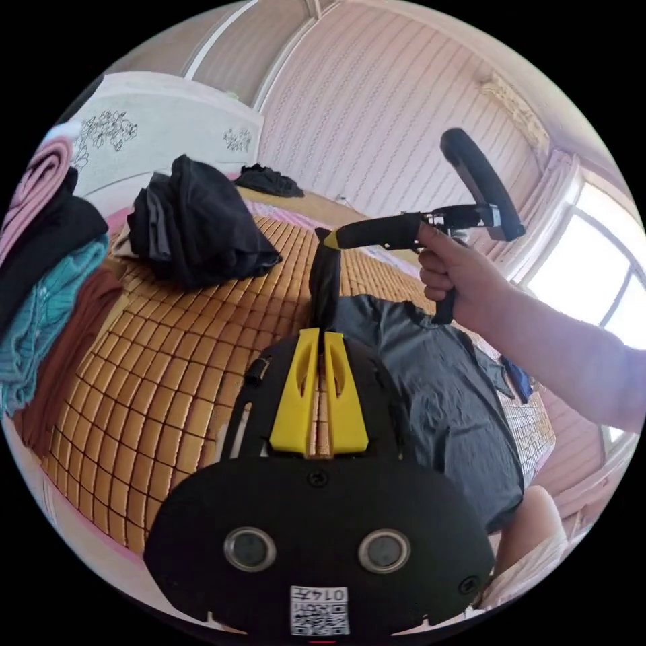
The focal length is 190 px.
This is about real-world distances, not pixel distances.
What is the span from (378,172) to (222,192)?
1.399 m

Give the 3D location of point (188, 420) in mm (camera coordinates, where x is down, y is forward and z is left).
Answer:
(98, 156, 148)

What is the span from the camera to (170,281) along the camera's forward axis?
0.258 meters

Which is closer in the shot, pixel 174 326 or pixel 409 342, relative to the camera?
pixel 174 326

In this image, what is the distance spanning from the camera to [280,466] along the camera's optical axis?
4.8cm

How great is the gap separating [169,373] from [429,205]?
1.884m

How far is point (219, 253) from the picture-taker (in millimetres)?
247

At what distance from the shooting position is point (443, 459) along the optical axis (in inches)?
8.74

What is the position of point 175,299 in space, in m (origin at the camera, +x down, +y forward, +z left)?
(-0.046, 0.242, 0.238)

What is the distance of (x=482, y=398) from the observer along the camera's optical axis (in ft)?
1.145

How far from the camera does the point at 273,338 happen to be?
0.272 m

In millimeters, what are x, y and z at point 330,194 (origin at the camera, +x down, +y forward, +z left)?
(-1073, 1290, -39)

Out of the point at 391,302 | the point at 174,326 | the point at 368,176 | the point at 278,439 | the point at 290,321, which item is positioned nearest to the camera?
the point at 278,439

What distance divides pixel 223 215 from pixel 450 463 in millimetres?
556

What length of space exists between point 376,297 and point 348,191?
4.326ft

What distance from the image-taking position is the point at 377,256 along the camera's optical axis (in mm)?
659

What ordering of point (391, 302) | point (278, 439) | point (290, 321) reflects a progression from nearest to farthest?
point (278, 439) < point (290, 321) < point (391, 302)

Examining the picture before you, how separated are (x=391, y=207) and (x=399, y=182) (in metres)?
0.230

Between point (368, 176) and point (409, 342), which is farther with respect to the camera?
point (368, 176)

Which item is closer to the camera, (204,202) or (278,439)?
(278,439)

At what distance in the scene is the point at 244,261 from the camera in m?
0.294

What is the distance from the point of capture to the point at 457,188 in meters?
1.073

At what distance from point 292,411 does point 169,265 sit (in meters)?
0.296
